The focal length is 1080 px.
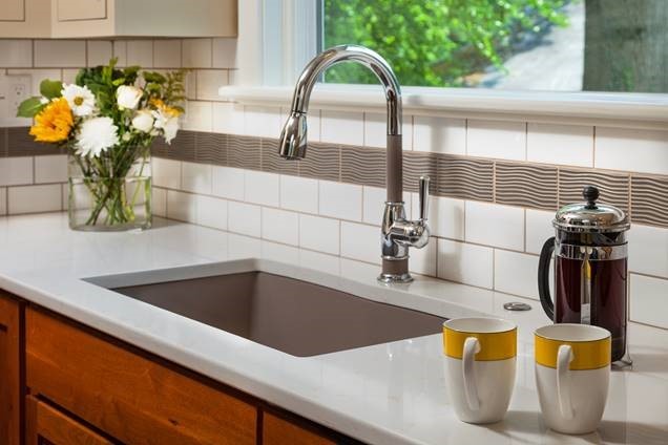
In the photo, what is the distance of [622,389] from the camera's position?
1.35 metres

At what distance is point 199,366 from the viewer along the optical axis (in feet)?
5.03

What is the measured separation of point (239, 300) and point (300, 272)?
0.58 ft

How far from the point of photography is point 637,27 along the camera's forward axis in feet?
7.86

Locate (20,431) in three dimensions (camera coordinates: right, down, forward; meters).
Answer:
(-0.62, 0.41, 2.13)

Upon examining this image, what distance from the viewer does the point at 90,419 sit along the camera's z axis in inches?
73.7

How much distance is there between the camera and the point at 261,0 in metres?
2.56

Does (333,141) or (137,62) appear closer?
(333,141)

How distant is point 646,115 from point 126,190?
1.51m

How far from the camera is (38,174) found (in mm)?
3072

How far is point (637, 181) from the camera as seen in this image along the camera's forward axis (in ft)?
5.65

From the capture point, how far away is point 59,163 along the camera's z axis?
3123 millimetres

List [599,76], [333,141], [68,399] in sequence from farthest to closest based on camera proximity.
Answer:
[599,76] → [333,141] → [68,399]

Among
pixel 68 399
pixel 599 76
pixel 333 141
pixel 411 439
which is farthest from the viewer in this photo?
pixel 599 76

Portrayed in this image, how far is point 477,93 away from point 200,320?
723mm

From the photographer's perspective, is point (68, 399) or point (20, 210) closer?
point (68, 399)

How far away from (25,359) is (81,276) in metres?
0.20

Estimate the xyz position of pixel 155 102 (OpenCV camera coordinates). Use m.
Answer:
(-0.44, -0.30, 2.67)

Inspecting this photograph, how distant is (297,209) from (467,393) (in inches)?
52.1

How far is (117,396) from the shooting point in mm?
1796

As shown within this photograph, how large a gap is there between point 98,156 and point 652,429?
1.80 meters

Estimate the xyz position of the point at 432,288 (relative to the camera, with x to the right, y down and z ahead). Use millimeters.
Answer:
(184, 123, 2021)

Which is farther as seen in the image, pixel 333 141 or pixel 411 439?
pixel 333 141
